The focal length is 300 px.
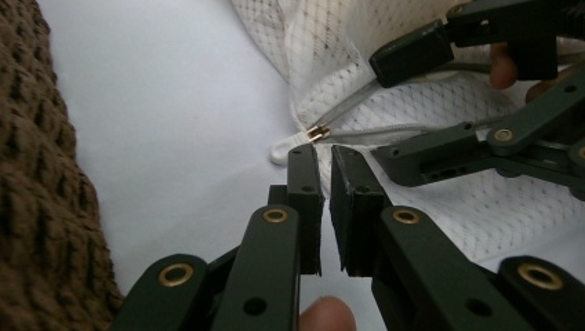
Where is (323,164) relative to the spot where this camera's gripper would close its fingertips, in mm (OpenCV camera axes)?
(4, -7, 22)

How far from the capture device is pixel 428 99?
0.555 ft

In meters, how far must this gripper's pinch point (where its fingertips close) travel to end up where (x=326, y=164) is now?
0.024

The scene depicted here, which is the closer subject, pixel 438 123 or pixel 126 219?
pixel 126 219

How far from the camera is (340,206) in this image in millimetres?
85

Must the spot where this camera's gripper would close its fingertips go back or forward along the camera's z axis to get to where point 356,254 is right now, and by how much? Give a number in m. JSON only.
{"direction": "back", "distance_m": 0.034}

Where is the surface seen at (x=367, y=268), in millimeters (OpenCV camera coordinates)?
(20, 28, 79)

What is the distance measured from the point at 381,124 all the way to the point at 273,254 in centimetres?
11.7

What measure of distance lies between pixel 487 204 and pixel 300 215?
10.9cm

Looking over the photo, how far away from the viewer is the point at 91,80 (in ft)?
0.518

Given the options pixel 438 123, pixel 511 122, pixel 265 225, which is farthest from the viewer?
pixel 438 123

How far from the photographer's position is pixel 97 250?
0.094 m

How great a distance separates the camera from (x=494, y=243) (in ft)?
0.423

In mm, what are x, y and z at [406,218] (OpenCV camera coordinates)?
(27, 13, 71)

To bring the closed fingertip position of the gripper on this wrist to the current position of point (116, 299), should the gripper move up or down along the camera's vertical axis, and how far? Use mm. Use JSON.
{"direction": "down", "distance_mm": 36}

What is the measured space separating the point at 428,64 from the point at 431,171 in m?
0.068

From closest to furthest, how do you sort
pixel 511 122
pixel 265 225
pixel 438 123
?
pixel 265 225, pixel 511 122, pixel 438 123

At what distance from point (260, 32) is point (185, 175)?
107 millimetres

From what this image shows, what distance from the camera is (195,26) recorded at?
7.71 inches

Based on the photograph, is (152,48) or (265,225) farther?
(152,48)

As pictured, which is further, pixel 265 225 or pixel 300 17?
pixel 300 17

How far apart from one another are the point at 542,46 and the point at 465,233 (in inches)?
3.83

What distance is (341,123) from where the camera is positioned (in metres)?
0.154

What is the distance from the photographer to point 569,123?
10.5 centimetres

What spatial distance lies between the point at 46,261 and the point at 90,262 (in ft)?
0.059

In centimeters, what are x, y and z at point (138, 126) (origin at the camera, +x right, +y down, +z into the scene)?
(-7.4, -1.9, 14.5)

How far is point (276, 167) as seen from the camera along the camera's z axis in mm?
141
